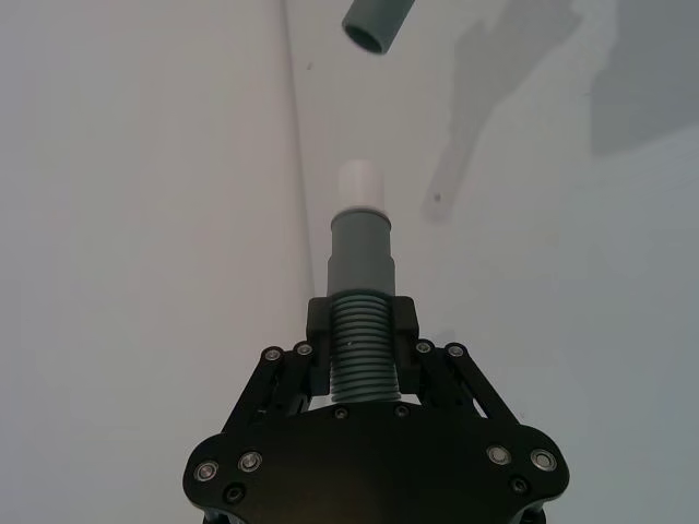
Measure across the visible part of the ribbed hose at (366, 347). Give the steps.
Actual span ≈ 2.1 cm
Opposite edges: (332, 349), (391, 346)
Span in the image = √((391 - 332)² + (349 - 346)²) = 59 px
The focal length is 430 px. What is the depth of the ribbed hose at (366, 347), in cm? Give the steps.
Distance = focal length × actual span / span in the image = 430 × 2.1 / 59 = 15.3 cm
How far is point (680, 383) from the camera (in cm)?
18.6
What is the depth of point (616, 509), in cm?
19.0
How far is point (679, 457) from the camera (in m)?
0.180
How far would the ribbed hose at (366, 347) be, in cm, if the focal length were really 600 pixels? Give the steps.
Distance = focal length × actual span / span in the image = 600 × 2.1 / 59 = 21.4 cm
